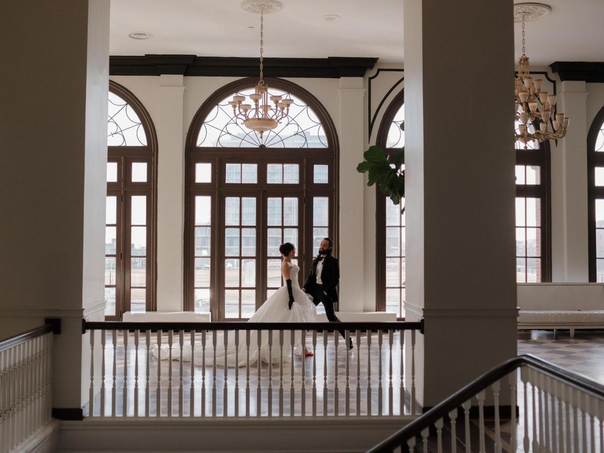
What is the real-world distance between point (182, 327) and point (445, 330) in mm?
2275

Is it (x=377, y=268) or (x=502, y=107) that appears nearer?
(x=502, y=107)

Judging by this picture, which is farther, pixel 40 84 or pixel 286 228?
pixel 286 228

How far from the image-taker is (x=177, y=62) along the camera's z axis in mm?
10441

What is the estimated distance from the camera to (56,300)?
519 cm

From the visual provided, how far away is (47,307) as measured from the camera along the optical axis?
17.0ft

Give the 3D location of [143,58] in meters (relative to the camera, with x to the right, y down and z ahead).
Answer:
(-2.71, -2.87, 10.43)

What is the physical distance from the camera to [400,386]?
17.0 feet

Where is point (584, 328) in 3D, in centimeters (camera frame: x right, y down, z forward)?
(454, 164, 976)

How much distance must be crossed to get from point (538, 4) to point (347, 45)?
301 centimetres

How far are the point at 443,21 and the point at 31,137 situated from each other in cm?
373

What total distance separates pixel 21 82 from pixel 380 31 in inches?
222

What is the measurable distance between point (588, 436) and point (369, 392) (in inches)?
68.2

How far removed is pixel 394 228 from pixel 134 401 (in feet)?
21.7

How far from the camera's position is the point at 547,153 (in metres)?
11.0

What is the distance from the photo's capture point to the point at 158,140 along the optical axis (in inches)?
413

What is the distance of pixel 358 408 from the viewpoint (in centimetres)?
515

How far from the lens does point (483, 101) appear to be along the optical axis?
5374 millimetres

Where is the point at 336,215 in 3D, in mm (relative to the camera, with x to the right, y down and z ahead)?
(609, -191, 10661)

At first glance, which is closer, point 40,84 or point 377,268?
point 40,84

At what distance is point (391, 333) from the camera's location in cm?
537
